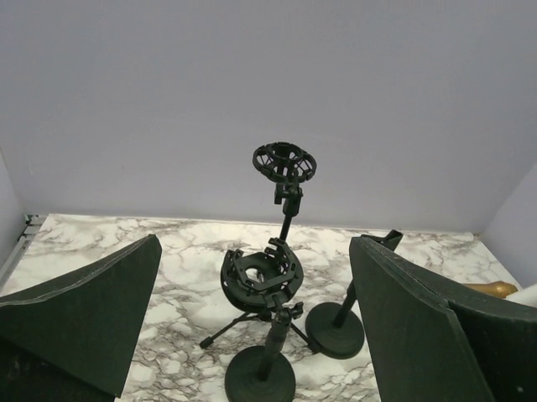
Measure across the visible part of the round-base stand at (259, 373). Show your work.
True size: about 10.6 cm
Edges: (226, 373), (294, 373)
Apparent size = 294 - 226 = 68 px
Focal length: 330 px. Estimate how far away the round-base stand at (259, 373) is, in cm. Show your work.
Distance = focal length * true size / apparent size = 330 * 10.6 / 68 = 51.4 cm
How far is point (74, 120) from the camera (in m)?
0.604
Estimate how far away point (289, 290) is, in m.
0.411
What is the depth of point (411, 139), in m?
0.732
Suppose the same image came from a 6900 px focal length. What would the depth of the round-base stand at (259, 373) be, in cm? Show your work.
Distance = focal length * true size / apparent size = 6900 * 10.6 / 68 = 1075.6 cm
